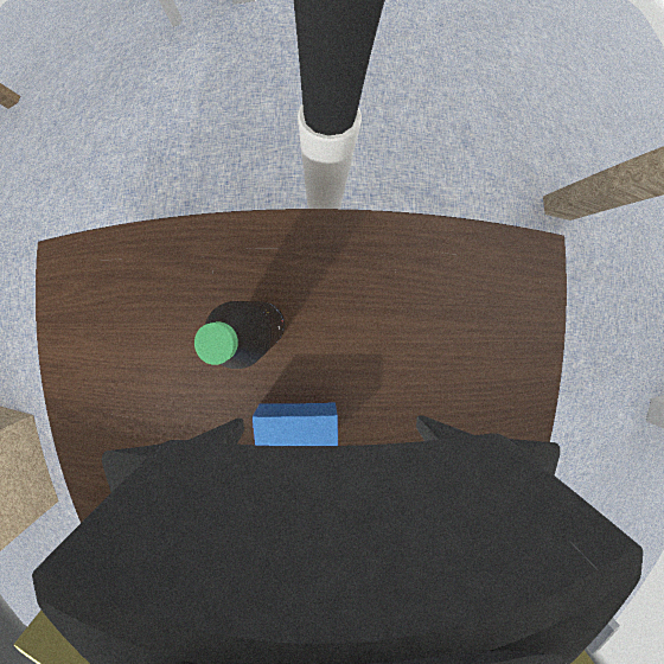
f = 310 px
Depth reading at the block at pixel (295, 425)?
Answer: Close to 14.6 in.
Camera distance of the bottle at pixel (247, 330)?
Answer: It's roughly 9.7 in from the lens.
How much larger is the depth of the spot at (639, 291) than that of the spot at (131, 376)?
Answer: Looks like 32.9 in.
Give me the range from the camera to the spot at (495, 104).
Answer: I'd estimate 43.9 in.
